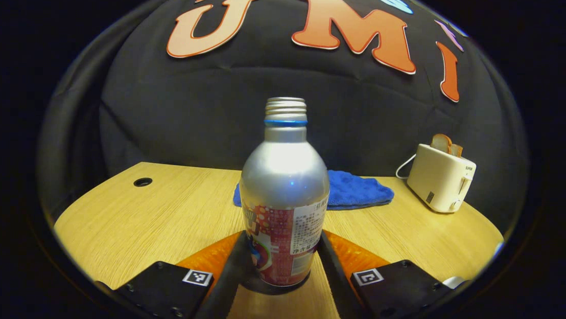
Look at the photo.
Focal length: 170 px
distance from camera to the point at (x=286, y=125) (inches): 3.8
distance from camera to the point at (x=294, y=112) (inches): 3.8
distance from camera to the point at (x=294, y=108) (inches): 3.8
